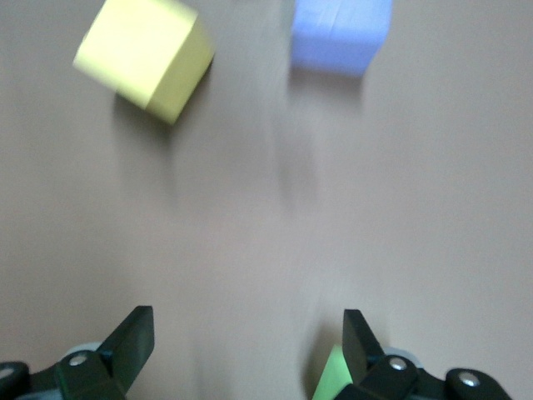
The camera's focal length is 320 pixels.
With respect to the purple block at <341, 34>, the fingertips show up on the left side of the frame.
To get the yellow block at <142, 58> to the position of the purple block at <341, 34>, move it in camera terms 13.2cm to the right, 1.5cm up and 0.3cm back.
